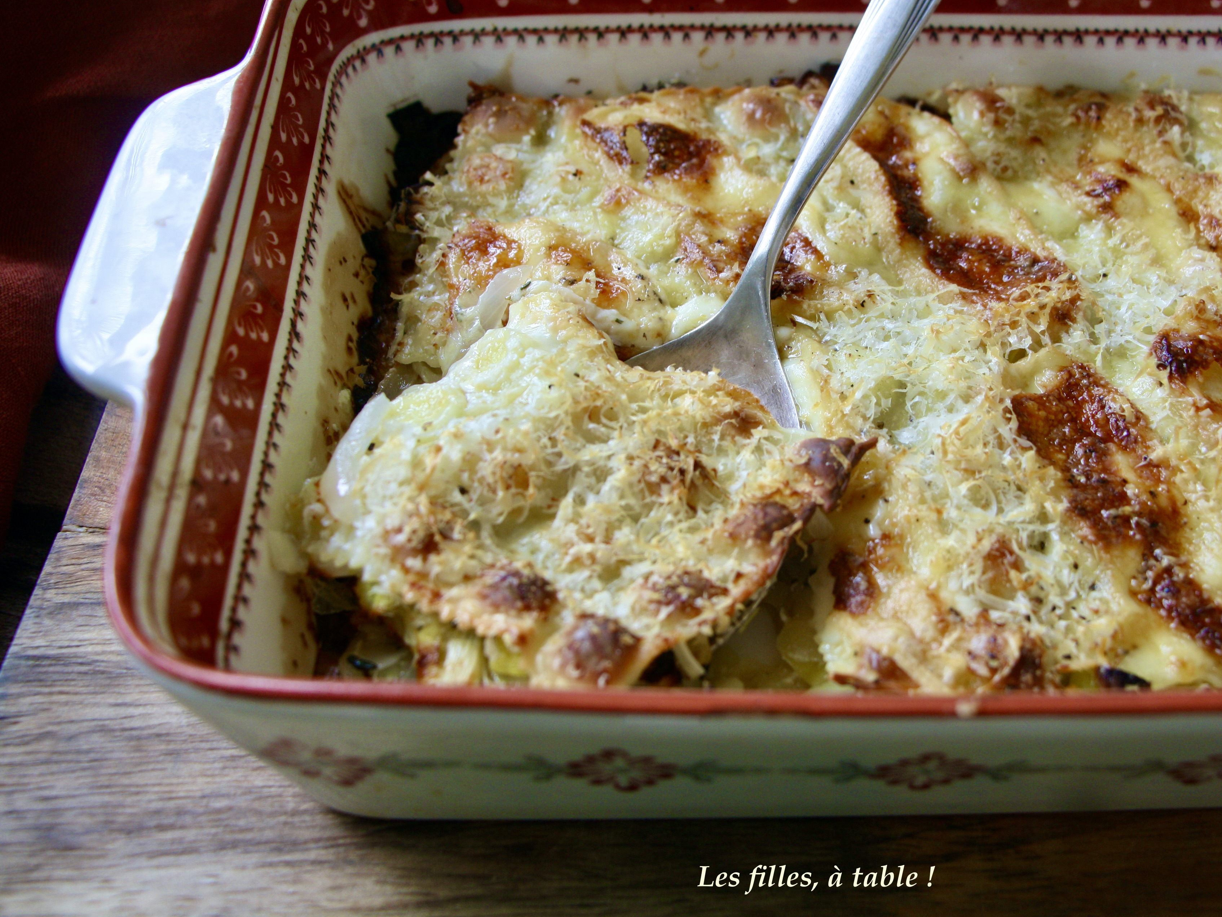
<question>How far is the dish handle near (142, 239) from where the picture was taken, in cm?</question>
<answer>27.8 centimeters</answer>
